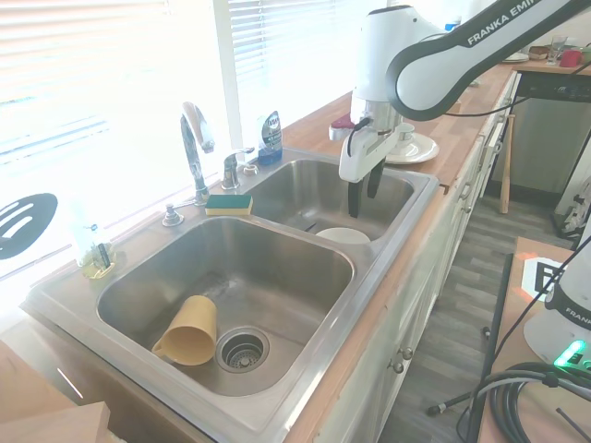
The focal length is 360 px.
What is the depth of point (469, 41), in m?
0.430
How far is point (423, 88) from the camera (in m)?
0.462
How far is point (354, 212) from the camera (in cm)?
70.5
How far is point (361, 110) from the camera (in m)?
0.603
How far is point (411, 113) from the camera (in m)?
0.497
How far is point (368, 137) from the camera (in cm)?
59.9
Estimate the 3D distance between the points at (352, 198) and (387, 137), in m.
0.134
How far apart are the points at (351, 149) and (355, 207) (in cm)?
14.1
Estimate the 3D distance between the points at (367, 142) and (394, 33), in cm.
16.1
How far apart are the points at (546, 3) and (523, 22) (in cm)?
2.5
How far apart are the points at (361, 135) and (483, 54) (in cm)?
20.9
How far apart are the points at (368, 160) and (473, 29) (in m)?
0.251
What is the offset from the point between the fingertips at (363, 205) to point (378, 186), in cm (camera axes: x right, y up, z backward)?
3.2, 3.9, -0.9
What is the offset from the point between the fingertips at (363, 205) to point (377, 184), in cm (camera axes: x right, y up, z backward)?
3.0, 4.4, -0.5
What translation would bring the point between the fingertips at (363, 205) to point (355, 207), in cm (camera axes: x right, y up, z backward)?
-2.4, -0.6, 5.0
